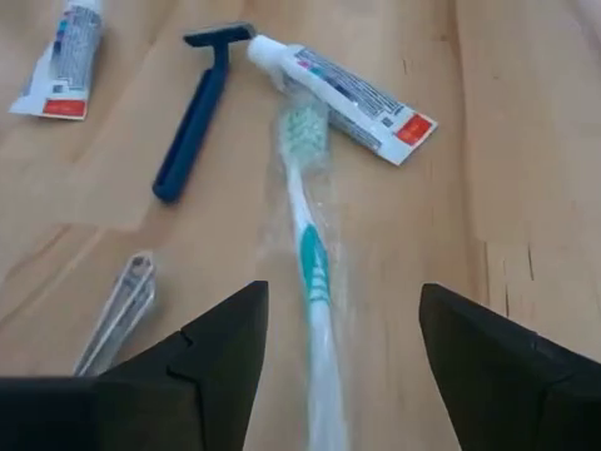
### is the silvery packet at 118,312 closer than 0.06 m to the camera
No.

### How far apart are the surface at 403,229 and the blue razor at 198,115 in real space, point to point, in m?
Approx. 0.113 m.

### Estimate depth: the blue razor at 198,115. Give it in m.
Approx. 0.202 m.

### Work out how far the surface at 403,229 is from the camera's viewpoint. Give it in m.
Approx. 0.166 m.

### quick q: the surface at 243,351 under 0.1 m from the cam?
Yes.

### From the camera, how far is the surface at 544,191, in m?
Approx. 0.172 m.

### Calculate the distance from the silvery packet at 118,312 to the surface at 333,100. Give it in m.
Approx. 0.129 m.

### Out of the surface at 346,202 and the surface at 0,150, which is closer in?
The surface at 346,202.

